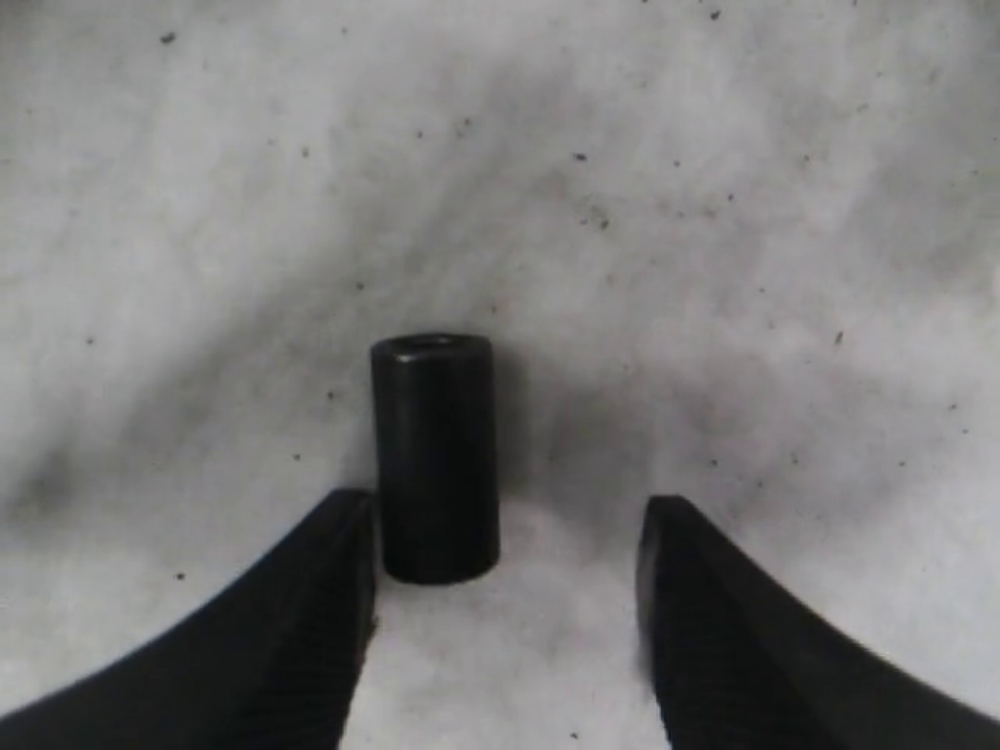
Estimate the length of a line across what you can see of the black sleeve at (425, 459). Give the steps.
Actual size ≈ 1.7 cm
Endpoints: (377, 462), (497, 456)
Apparent size = √((497 − 377)² + (462 − 456)²) = 120 px
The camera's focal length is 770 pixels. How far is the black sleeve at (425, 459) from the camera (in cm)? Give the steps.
Depth = focal length × actual size ÷ apparent size = 770 × 1.7 ÷ 120 = 10.9 cm
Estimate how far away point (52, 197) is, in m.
0.105
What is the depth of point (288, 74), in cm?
10.7
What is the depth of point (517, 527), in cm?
12.5
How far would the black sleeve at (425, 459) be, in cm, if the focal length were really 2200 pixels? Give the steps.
Depth = focal length × actual size ÷ apparent size = 2200 × 1.7 ÷ 120 = 31.2 cm
